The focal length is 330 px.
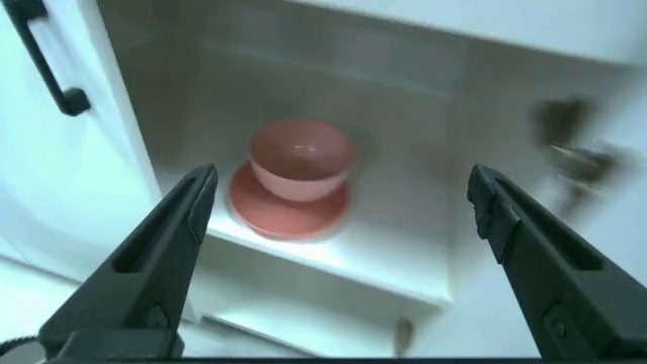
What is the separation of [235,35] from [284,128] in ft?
1.135

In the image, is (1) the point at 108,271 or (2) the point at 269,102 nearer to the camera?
(1) the point at 108,271

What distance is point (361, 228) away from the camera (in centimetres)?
43.2

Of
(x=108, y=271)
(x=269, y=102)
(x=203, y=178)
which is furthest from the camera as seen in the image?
(x=269, y=102)

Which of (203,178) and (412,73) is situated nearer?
(203,178)

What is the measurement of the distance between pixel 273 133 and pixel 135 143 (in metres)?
0.179

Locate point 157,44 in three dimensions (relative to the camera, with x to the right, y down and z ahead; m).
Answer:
(-0.356, -0.298, 0.682)

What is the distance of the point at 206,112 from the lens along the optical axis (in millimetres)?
559

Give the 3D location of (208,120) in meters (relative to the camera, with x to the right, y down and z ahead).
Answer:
(-0.195, -0.108, 0.546)

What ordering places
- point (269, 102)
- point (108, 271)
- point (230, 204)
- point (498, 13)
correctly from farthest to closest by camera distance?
point (269, 102)
point (230, 204)
point (498, 13)
point (108, 271)

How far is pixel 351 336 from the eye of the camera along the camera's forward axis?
1.979 feet

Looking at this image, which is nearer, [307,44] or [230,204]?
[230,204]

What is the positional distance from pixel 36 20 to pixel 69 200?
0.261 metres

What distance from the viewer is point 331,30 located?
0.639 m

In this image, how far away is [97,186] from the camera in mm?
393

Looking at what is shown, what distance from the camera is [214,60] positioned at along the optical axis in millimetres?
664

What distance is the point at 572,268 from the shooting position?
74mm

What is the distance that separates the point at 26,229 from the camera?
20.97 inches

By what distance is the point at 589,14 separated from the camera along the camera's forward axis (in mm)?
156

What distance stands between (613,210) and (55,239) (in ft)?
2.282

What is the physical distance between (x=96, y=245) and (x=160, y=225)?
1.708ft

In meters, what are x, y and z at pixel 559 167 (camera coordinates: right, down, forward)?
(0.157, -0.012, 0.218)

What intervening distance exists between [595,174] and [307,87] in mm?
527
